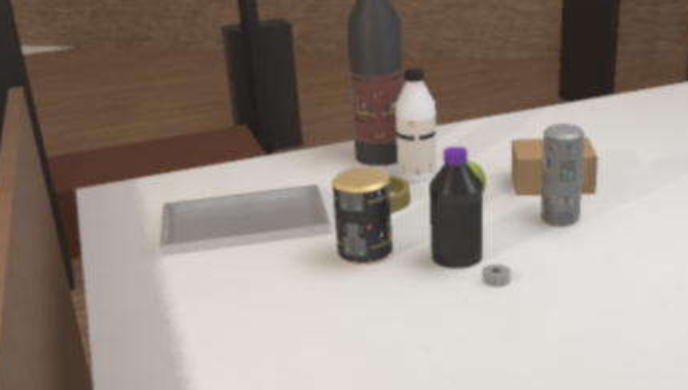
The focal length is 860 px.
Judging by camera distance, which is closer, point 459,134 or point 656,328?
point 656,328

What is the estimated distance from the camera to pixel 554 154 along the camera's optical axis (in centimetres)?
113.4

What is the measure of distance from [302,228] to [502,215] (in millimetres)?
286

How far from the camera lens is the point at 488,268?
1.05 m

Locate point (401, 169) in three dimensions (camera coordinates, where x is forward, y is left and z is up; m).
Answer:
(1.353, -0.091, 0.040)

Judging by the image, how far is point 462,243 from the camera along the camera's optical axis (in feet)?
3.52

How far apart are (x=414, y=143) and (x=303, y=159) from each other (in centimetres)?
23.6

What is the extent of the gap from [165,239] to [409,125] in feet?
1.32

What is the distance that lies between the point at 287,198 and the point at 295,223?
0.312 ft

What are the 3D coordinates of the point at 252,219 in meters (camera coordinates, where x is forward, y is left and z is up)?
(1.261, 0.134, -0.035)

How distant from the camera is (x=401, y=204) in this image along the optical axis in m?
1.26

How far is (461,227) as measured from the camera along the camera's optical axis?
106.4 centimetres

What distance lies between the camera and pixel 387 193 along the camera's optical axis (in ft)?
3.58

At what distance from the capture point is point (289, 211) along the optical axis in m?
1.28

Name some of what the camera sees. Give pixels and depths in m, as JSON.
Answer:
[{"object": "bottle", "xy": [374, 71], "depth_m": 1.358}, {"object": "tray", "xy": [242, 220], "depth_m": 1.258}, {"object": "can", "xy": [562, 174], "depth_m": 1.139}]

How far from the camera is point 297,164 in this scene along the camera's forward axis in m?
1.46
